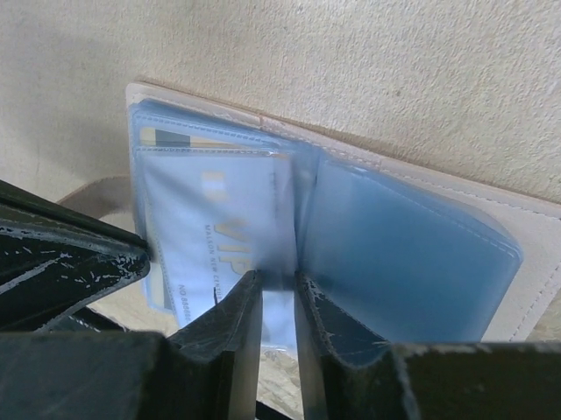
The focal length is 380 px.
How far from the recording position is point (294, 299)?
139 millimetres

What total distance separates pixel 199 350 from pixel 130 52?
0.395 feet

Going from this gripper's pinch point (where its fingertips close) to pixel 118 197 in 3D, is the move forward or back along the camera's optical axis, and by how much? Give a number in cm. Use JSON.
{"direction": "forward", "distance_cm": 3.4}

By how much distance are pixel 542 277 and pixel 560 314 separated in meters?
0.01

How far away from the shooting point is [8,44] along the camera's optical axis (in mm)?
174

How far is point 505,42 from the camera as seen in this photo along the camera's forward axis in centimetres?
9.2

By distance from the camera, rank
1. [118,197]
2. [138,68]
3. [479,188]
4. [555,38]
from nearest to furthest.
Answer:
1. [555,38]
2. [479,188]
3. [138,68]
4. [118,197]

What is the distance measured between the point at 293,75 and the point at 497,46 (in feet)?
0.18

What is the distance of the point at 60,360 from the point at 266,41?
0.11 m

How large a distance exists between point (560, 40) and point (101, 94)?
158 millimetres

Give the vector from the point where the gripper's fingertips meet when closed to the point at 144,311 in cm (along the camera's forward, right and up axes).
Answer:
(6.9, -7.8, -3.0)

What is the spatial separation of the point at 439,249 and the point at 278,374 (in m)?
0.11

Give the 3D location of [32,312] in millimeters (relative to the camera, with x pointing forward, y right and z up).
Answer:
(131, -86, -36)

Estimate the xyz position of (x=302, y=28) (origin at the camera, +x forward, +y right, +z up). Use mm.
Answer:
(113, 7, 54)

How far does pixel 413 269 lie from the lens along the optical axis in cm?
12.3

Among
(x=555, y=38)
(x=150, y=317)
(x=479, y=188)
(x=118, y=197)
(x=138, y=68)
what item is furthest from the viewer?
(x=150, y=317)

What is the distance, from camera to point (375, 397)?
36mm

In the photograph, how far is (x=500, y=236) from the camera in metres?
0.11

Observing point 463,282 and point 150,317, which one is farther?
point 150,317

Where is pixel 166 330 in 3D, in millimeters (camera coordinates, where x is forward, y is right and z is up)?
(215, -64, -68)

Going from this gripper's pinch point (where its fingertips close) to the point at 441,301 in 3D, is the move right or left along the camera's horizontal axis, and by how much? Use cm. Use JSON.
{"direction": "right", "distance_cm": 5.3}

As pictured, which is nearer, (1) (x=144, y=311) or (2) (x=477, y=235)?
(2) (x=477, y=235)

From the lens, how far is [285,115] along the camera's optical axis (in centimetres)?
12.7

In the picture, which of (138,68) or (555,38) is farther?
(138,68)

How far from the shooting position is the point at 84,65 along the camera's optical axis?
15.8cm

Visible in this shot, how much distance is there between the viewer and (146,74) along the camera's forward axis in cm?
14.5

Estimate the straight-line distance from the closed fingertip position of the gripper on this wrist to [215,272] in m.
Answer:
0.03
